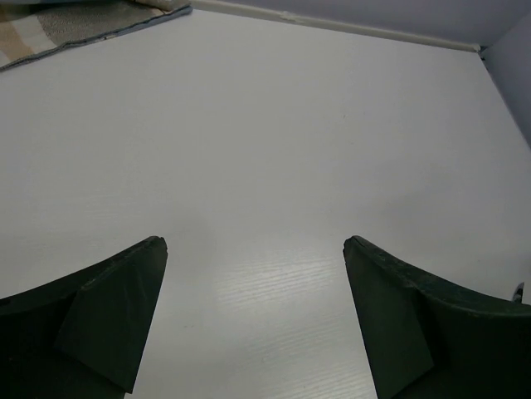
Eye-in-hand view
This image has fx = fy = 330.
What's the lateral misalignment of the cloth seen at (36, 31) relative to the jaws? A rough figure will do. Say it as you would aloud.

Two hundred sixty millimetres left

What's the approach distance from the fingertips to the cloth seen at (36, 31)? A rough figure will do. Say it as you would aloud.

Three hundred seven millimetres

